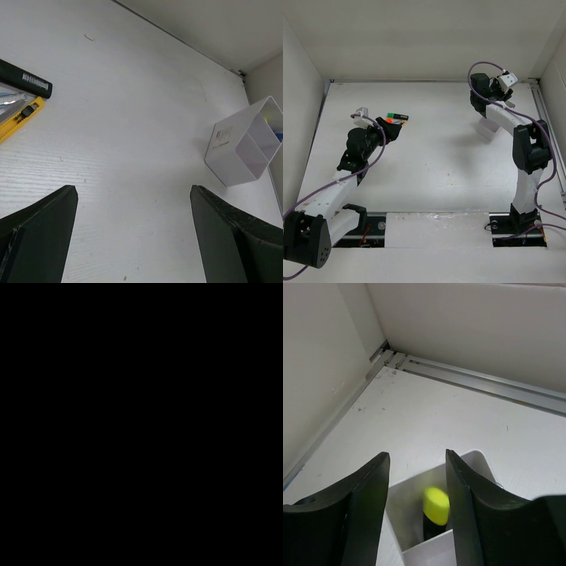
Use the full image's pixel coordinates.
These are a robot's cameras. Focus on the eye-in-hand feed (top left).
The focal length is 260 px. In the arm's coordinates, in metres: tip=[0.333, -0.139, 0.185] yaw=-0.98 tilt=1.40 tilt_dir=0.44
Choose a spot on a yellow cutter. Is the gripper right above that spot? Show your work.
Yellow cutter: at (12, 123)
Spot straight below the gripper: (28, 234)
Offset right in the image ≈ -0.043 m
Offset up in the image ≈ 0.117 m
Image right, in the arm's axes = (cos(yaw), sin(yaw)) = (cos(-0.98), sin(-0.98)) = (0.557, -0.830)
Image up, in the arm's axes = (-sin(yaw), cos(yaw)) = (0.830, 0.557)
Move = offset right * image right + offset up * image up = -0.043 * (0.557, -0.830) + 0.117 * (0.830, 0.557) = (0.073, 0.101) m
Target = tip + move = (0.333, -0.139) + (0.073, 0.101) = (0.406, -0.038) m
Length of the move = sqrt(0.073^2 + 0.101^2) = 0.125 m
Lined up (within 0.02 m)? 0.125 >= 0.02, so no
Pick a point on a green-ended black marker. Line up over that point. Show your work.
Green-ended black marker: at (2, 66)
Spot straight below the gripper: (28, 234)
Offset right in the image ≈ -0.070 m
Offset up in the image ≈ 0.176 m
Image right, in the arm's axes = (cos(yaw), sin(yaw)) = (cos(-0.98), sin(-0.98)) = (0.557, -0.830)
Image up, in the arm's axes = (-sin(yaw), cos(yaw)) = (0.830, 0.557)
Move = offset right * image right + offset up * image up = -0.070 * (0.557, -0.830) + 0.176 * (0.830, 0.557) = (0.107, 0.156) m
Target = tip + move = (0.333, -0.139) + (0.107, 0.156) = (0.440, 0.017) m
Length of the move = sqrt(0.107^2 + 0.156^2) = 0.189 m
Lined up to begin with (within 0.02 m)? 0.189 >= 0.02, so no
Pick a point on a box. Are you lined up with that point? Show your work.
Box: at (246, 142)
Spot straight below the gripper: (28, 234)
Offset right in the image ≈ 0.365 m
Offset up in the image ≈ 0.212 m
Image right, in the arm's axes = (cos(yaw), sin(yaw)) = (cos(-0.98), sin(-0.98)) = (0.557, -0.830)
Image up, in the arm's axes = (-sin(yaw), cos(yaw)) = (0.830, 0.557)
Move = offset right * image right + offset up * image up = 0.365 * (0.557, -0.830) + 0.212 * (0.830, 0.557) = (0.379, -0.185) m
Target = tip + move = (0.333, -0.139) + (0.379, -0.185) = (0.712, -0.324) m
Length of the move = sqrt(0.379^2 + (-0.185)^2) = 0.422 m
Lined up (within 0.02 m)? 0.422 >= 0.02, so no
